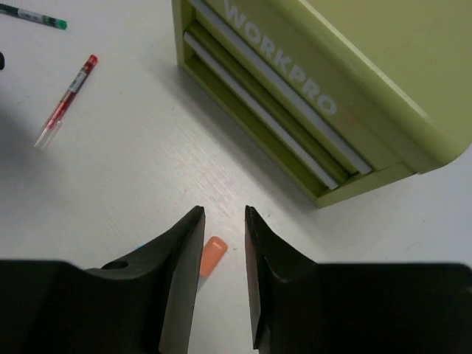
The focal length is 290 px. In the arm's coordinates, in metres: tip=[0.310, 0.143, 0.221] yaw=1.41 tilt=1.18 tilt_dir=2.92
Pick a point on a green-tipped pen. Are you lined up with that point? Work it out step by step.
Green-tipped pen: at (33, 15)
Where the gripper would land, going straight down: (208, 242)
Gap right in the picture ≈ -0.242 m
Gap up in the picture ≈ 0.293 m
Picture right, in the arm's axes = (cos(yaw), sin(yaw)) = (cos(1.41), sin(1.41)) = (0.160, 0.987)
Picture up, in the arm's axes = (-sin(yaw), cos(yaw)) = (-0.987, 0.160)
Move = gap right × picture right + gap up × picture up = -0.242 × (0.160, 0.987) + 0.293 × (-0.987, 0.160) = (-0.328, -0.192) m
Target = tip + move = (0.310, 0.143) + (-0.328, -0.192) = (-0.018, -0.049) m
Distance to move = √((-0.328)² + (-0.192)²) = 0.380 m
Lined up (within 0.02 m)? 0.380 ≥ 0.02, so no
